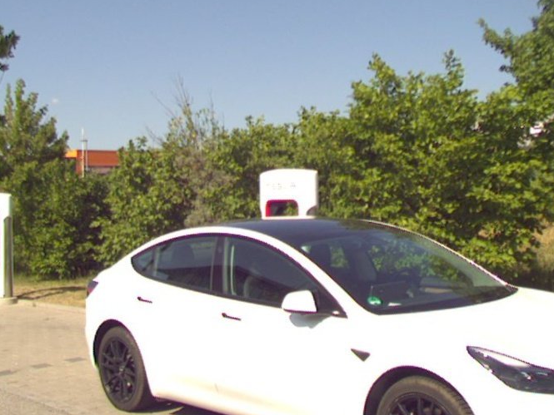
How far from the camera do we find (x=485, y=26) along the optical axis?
40.5ft

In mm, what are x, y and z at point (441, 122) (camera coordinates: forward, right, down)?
(10101, 1933, -982)

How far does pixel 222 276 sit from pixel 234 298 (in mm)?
291

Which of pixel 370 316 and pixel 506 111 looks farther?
pixel 506 111

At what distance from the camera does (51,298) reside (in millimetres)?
14007

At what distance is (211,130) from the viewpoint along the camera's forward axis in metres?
13.8

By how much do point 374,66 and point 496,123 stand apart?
1644 mm

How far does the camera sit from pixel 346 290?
15.9 feet

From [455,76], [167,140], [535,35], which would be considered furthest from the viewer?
[167,140]

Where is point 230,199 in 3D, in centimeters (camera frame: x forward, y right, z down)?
(1250, -72, -12)

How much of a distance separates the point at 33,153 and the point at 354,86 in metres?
18.7

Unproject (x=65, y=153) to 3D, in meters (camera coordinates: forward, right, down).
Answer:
(28.37, -7.36, -1.81)

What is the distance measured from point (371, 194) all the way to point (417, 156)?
28.2 inches

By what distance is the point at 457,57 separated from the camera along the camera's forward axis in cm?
1090

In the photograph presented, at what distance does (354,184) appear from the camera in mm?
10061

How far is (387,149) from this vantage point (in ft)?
31.4

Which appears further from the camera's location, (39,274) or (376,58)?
(39,274)

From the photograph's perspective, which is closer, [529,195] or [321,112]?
[529,195]

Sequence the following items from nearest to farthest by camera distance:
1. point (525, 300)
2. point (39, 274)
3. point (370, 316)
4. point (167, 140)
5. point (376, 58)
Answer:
1. point (370, 316)
2. point (525, 300)
3. point (376, 58)
4. point (167, 140)
5. point (39, 274)

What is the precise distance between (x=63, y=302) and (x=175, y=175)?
2895 mm

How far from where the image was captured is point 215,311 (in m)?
5.50

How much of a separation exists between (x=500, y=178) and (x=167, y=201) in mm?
5789

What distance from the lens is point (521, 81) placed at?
11497mm
